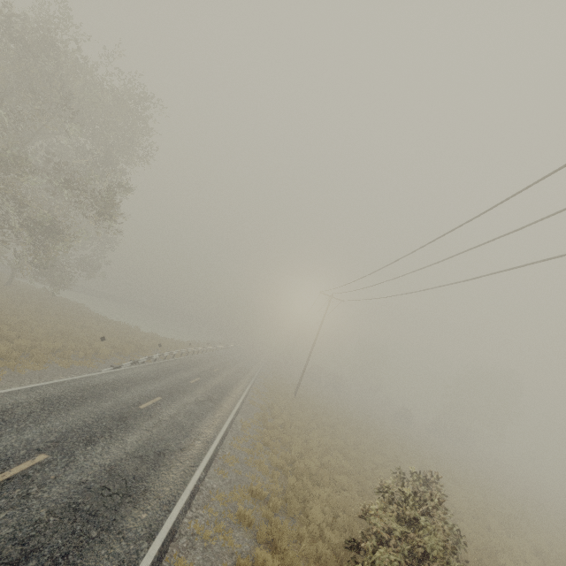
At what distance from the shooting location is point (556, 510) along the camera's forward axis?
23875mm

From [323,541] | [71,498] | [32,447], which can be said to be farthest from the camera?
[323,541]

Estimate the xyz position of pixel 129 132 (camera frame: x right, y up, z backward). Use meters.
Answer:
(-11.67, 11.47, -21.53)

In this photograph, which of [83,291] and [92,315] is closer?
[92,315]

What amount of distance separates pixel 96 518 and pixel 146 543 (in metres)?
1.19

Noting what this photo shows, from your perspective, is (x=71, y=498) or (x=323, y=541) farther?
(x=323, y=541)

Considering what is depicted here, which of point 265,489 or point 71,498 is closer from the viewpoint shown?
point 71,498

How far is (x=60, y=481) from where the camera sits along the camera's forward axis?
21.8 feet

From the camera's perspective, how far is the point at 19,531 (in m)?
5.14

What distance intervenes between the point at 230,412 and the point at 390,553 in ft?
37.8

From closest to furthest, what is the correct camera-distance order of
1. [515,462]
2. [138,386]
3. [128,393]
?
[128,393], [138,386], [515,462]

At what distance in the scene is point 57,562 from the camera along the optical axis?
16.1 feet

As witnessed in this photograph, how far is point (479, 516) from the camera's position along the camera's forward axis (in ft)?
50.5

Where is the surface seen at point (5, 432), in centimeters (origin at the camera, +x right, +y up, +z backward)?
(-740, -400, -755)

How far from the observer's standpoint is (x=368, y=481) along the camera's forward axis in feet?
47.0

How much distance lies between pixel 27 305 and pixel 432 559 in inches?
1197

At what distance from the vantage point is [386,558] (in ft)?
21.5

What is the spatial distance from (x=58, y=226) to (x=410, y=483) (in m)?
23.4

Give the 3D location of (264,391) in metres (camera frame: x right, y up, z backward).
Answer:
(-1.82, -10.86, -28.38)

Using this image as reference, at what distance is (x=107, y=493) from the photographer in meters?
6.90

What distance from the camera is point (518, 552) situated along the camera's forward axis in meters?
12.9
